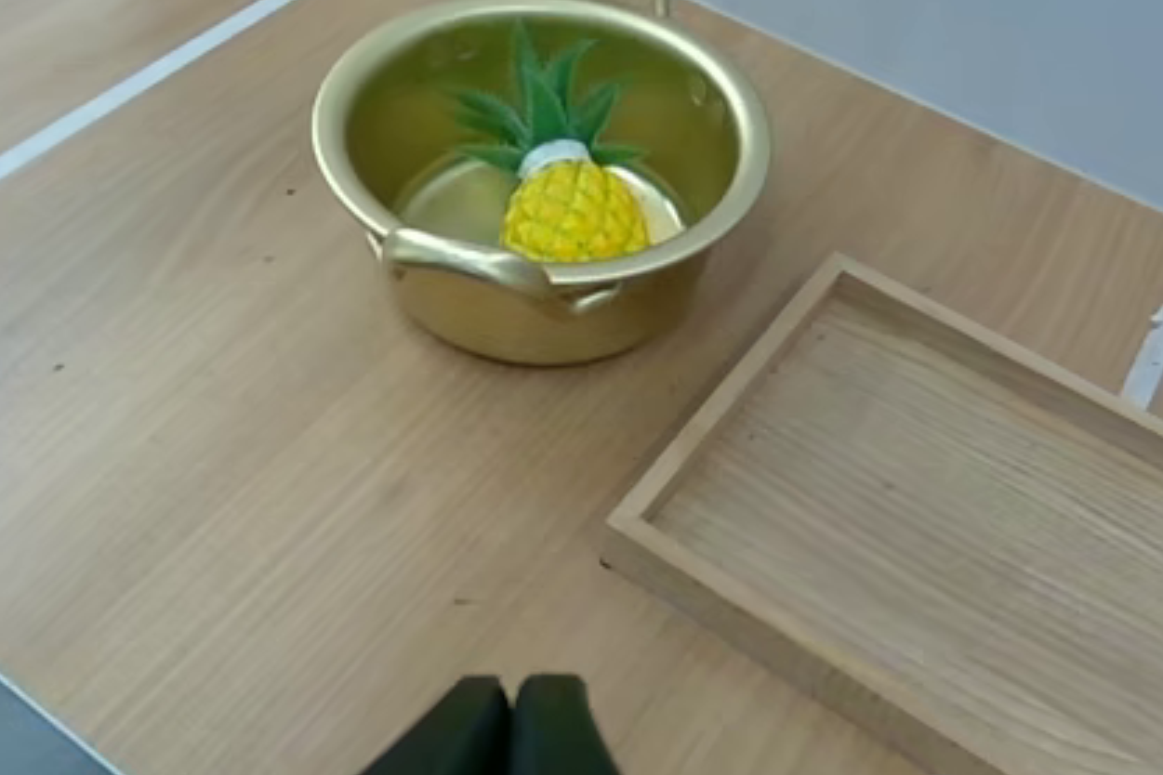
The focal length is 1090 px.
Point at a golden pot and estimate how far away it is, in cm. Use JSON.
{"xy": [389, 132], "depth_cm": 42.6}
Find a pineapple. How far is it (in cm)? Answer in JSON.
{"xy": [573, 210], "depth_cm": 38.4}
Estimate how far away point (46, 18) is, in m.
0.516
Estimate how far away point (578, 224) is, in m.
0.380
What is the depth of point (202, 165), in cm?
46.4
